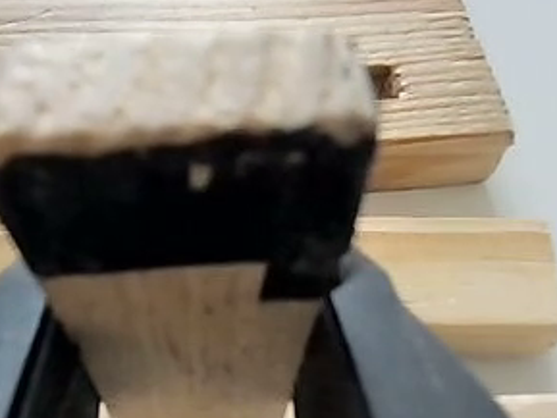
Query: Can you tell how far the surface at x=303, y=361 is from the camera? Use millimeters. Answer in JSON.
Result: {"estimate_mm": 76}
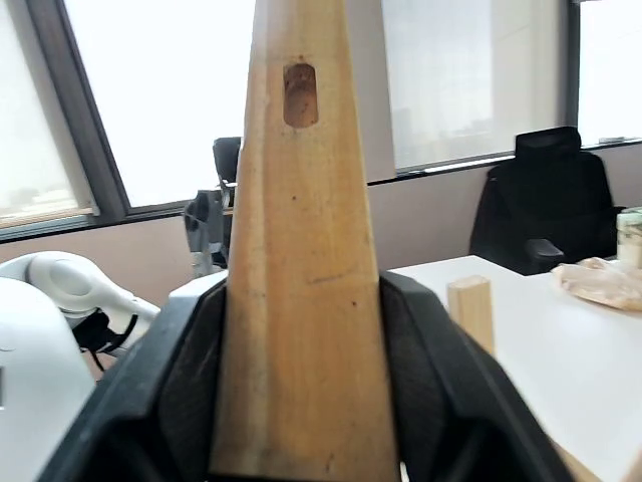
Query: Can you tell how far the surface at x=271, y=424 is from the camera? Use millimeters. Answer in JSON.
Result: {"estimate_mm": 71}
